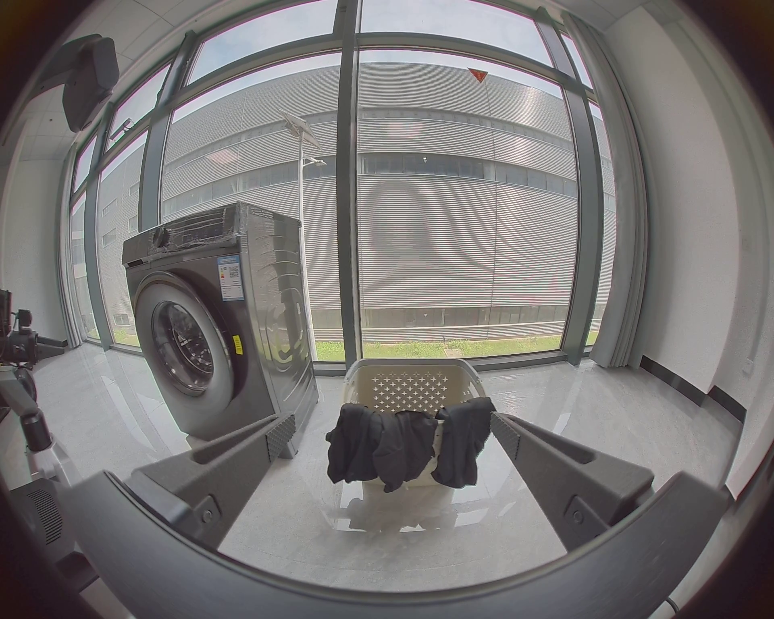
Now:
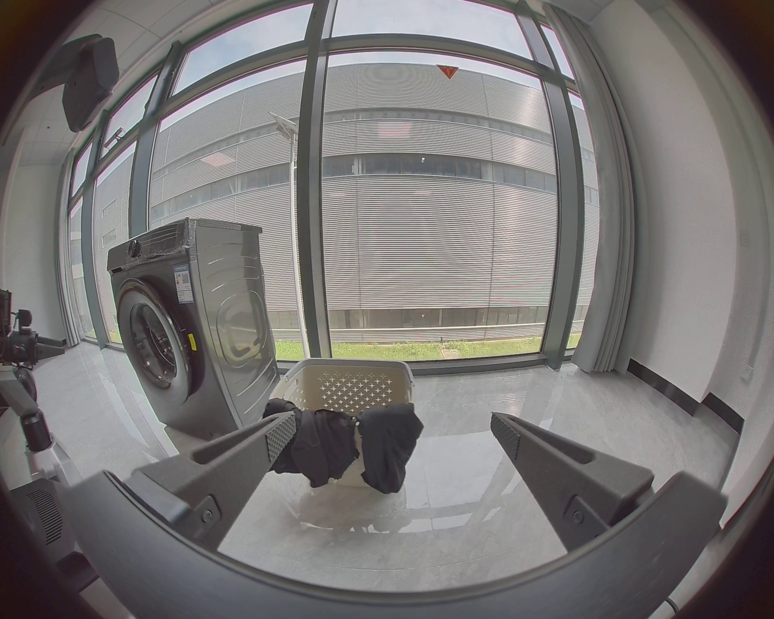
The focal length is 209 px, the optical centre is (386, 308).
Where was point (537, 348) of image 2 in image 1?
[555, 346]
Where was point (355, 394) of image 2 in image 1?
[409, 394]
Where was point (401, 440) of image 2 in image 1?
[479, 434]
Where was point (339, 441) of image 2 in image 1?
[421, 441]
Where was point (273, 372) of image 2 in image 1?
[310, 374]
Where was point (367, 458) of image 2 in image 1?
[444, 456]
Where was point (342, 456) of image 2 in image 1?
[421, 456]
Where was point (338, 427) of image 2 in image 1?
[422, 428]
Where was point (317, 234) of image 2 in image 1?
[354, 231]
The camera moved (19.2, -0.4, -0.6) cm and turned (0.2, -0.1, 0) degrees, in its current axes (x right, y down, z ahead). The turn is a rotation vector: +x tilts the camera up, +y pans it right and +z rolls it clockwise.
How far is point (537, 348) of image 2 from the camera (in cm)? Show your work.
Same point in image 1: (555, 346)
Lens distortion: too large to triangulate
Depth by eye ~ 127.1 cm
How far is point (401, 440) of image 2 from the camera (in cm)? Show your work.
Same point in image 1: (479, 434)
Lens distortion: too large to triangulate
Depth by eye ~ 44.1 cm
